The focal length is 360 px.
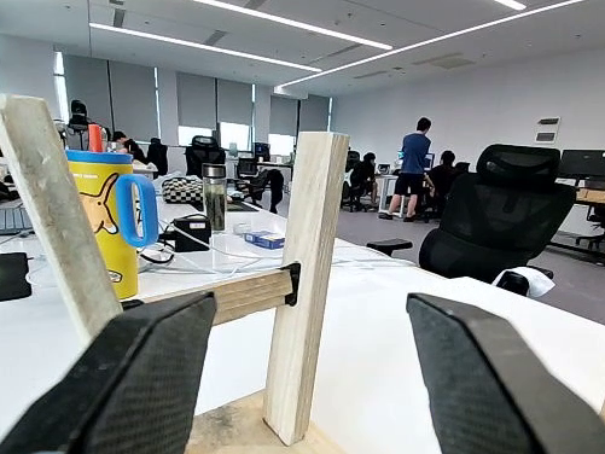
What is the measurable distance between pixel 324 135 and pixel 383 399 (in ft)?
0.816

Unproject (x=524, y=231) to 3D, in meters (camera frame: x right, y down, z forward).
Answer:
(0.836, 0.019, 1.380)

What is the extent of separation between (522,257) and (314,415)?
1337mm

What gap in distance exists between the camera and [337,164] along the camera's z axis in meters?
0.252

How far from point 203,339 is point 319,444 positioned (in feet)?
0.668

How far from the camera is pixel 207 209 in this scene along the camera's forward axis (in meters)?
1.024

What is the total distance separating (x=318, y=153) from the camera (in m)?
0.255

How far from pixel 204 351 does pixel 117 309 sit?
108mm

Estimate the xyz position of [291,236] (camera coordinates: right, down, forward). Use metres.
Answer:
(-0.008, 0.007, 0.262)

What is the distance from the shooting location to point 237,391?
33.3 centimetres

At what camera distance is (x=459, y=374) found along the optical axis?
2.66 inches

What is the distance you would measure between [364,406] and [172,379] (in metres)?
0.297

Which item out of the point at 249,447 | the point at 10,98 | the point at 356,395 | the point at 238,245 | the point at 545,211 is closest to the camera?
the point at 10,98

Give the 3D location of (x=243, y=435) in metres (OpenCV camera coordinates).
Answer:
(-0.043, 0.150, 0.247)

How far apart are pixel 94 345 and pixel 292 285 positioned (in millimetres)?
189

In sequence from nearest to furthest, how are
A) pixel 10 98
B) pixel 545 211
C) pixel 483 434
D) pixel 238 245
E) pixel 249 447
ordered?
pixel 483 434 → pixel 10 98 → pixel 249 447 → pixel 238 245 → pixel 545 211

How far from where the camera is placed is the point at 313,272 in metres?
0.246

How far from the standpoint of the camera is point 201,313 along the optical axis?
87 mm

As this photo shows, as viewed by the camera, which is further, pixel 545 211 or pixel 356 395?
pixel 545 211

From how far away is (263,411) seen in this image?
26.3cm

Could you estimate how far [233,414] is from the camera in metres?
0.267

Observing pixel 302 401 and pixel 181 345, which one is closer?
pixel 181 345

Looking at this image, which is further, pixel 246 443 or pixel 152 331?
pixel 246 443
